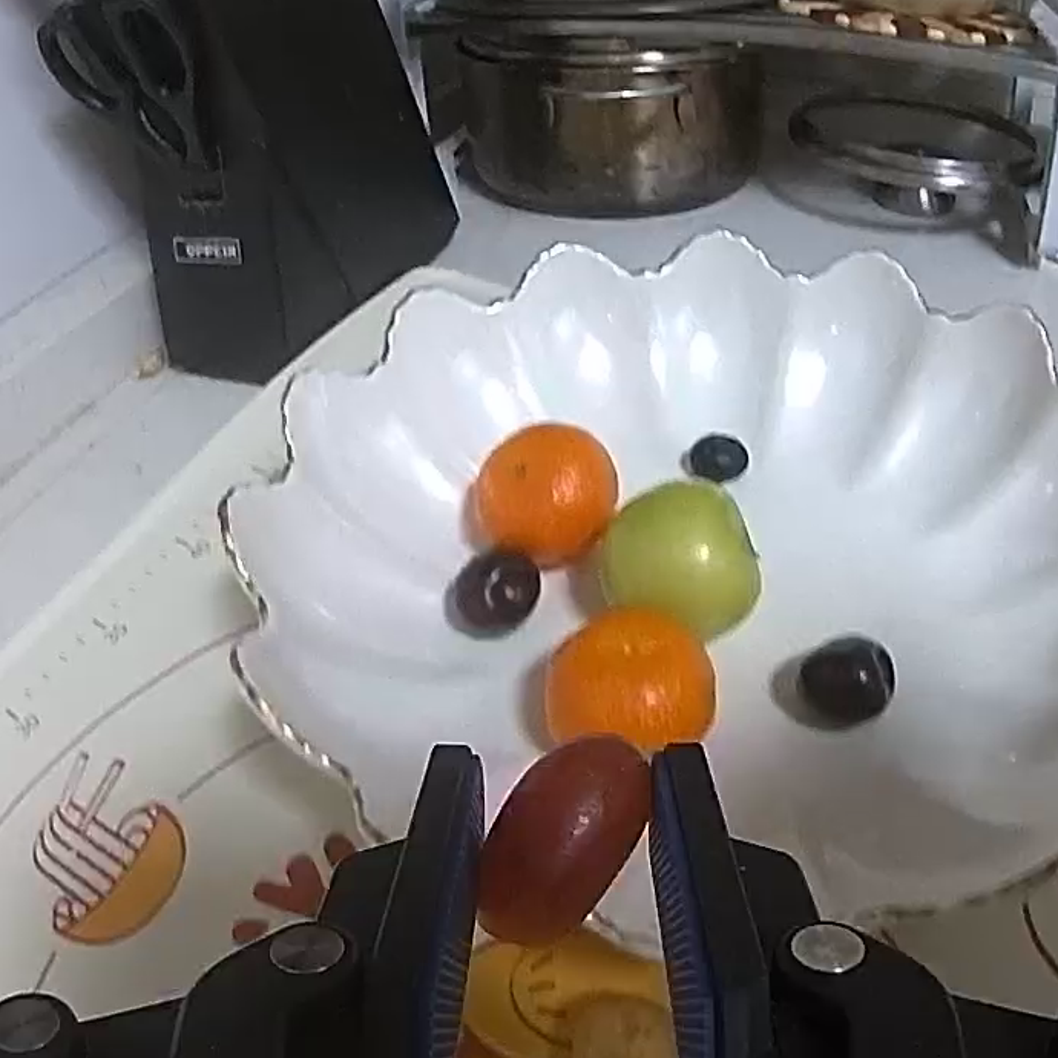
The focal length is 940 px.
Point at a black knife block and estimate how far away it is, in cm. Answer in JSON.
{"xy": [285, 120], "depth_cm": 36.7}
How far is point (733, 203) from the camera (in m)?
0.568
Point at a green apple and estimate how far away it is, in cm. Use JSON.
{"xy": [680, 557], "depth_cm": 26.4}
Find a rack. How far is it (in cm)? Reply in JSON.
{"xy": [882, 34], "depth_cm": 43.0}
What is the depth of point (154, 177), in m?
0.390
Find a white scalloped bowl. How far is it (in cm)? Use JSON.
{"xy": [1006, 442], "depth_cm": 31.2}
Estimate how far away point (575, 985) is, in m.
0.218
